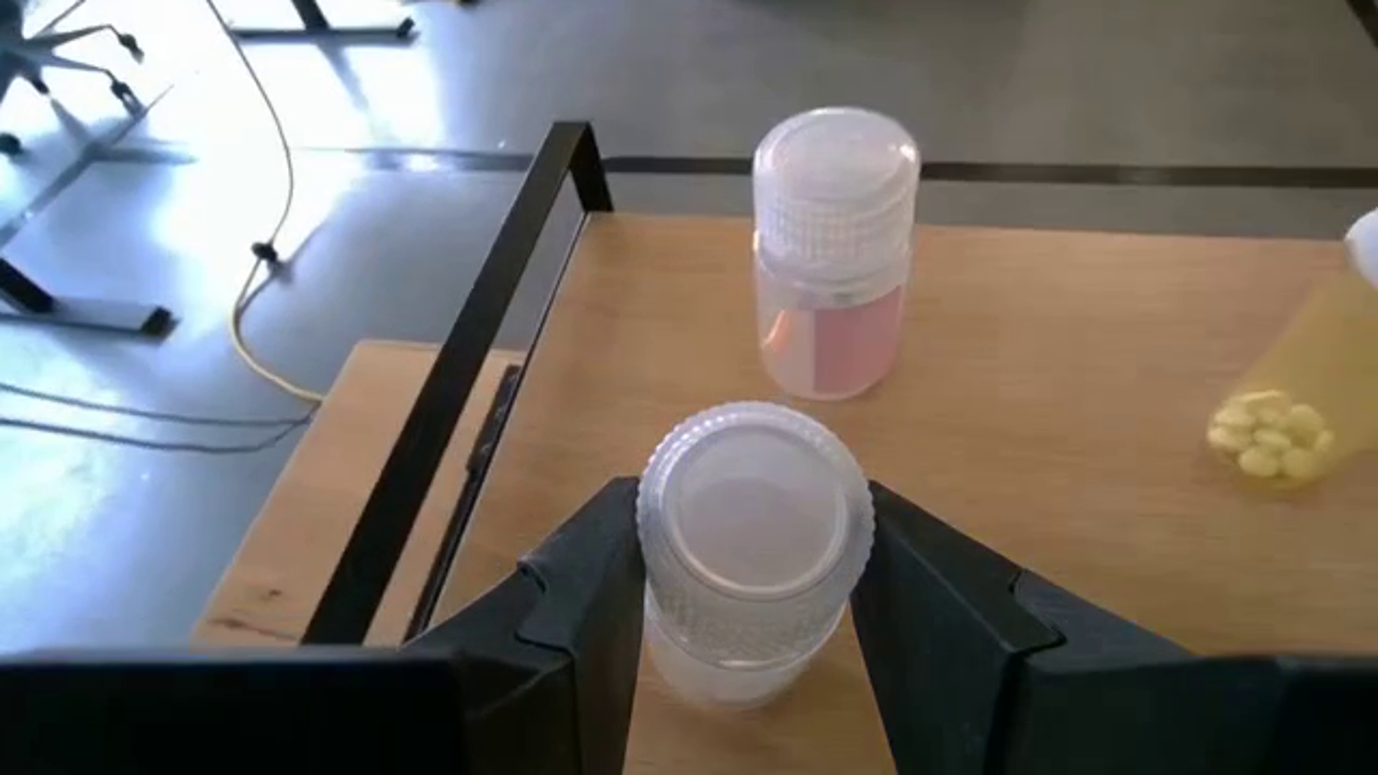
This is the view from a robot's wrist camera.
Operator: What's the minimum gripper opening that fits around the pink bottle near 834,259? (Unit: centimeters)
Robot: 3.2 centimeters
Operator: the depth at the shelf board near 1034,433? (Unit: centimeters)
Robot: 16.2 centimeters
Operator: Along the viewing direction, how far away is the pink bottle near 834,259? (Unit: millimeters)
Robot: 134 millimeters
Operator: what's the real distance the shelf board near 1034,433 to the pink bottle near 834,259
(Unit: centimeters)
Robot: 6.9 centimeters
